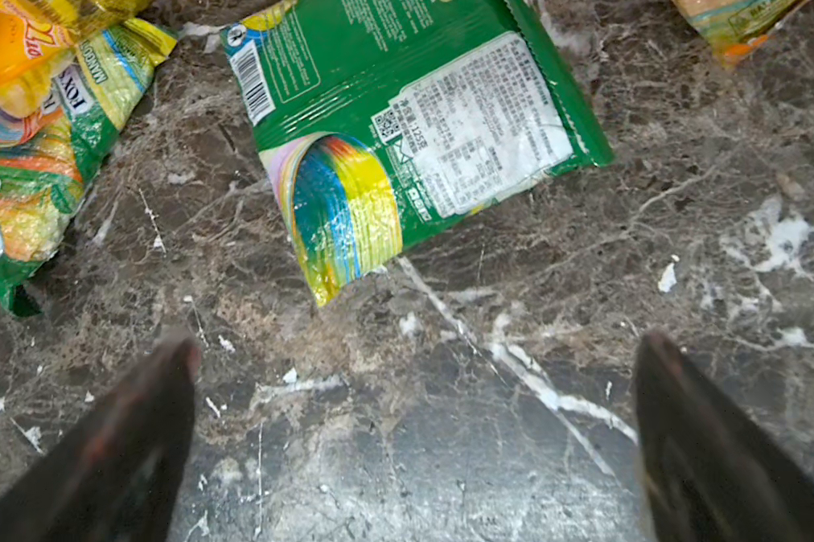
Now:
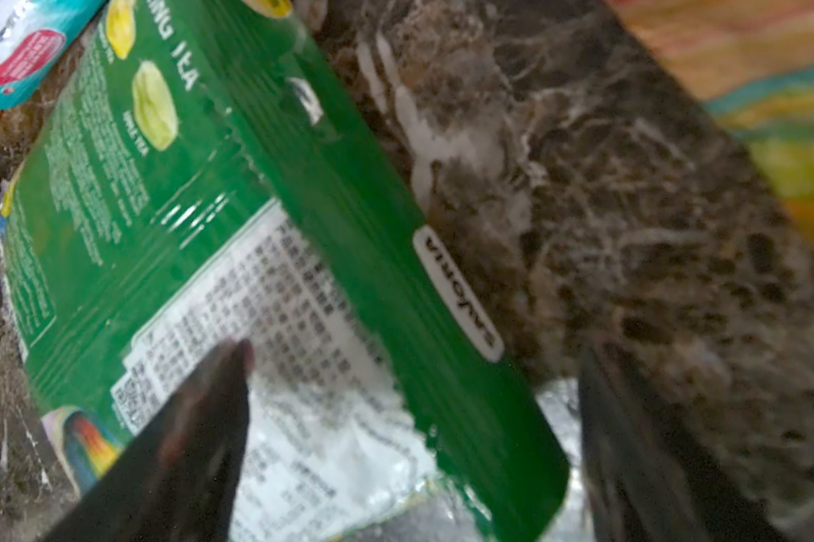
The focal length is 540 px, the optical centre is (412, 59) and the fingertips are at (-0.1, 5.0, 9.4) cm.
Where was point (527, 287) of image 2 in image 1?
[590, 102]
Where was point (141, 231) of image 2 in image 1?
[424, 36]
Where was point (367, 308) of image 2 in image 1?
[550, 79]
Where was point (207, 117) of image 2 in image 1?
out of view
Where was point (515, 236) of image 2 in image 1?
[589, 81]
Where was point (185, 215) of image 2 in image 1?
[457, 31]
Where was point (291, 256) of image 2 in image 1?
[514, 55]
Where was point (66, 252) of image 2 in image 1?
[353, 45]
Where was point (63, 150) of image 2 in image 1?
out of view
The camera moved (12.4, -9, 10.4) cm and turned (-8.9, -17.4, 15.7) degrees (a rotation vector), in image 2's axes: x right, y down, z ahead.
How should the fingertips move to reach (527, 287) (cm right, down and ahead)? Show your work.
Same point in image 1: (590, 102)
Lens distortion: small
With the camera's turn undone = (590, 102) rotated by (8.9, 17.4, -15.7) degrees = (793, -66)
Shift in y = -66 - 287 = -353 px
Pixels from centre = -66 - 59 = -125 px
Depth = (focal length * move down - pixels from centre * move ahead) / shift = (540 * (-9) - (-125) * 10.4) / (-353) = (-4860 - (-1300)) / (-353) = -3560 / (-353) = 10.1 cm
Right of the camera: about 2.1 cm
Down from the camera: about 4.0 cm
From the fingertips = (right, down, depth) - fingertips = (2.1, 4.0, 10.1) - (-0.1, 5.0, 9.4) = (2.2, -1.0, 0.7) cm
Between the fingers? maybe
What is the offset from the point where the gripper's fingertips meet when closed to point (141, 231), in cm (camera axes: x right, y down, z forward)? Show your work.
Same point in image 1: (424, 36)
Lens distortion: small
With the camera's turn undone = (424, 36) rotated by (8.9, 17.4, -15.7) degrees = (575, -79)
Shift in x = 575 - 141 = 434 px
Pixels from centre = 575 - 412 = 163 px
Depth = (focal length * move right - pixels from centre * move ahead) / shift = (540 * 12.4 - 163 * 10.4) / 434 = (6696 - 1695.2) / 434 = 5000.8 / 434 = 11.5 cm
Right of the camera: about -5.8 cm
Down from the camera: about 3.4 cm
From the fingertips = (right, down, depth) - fingertips = (-5.8, 3.4, 11.5) - (-0.1, 5.0, 9.4) = (-5.7, -1.6, 2.1) cm
Between the fingers? no
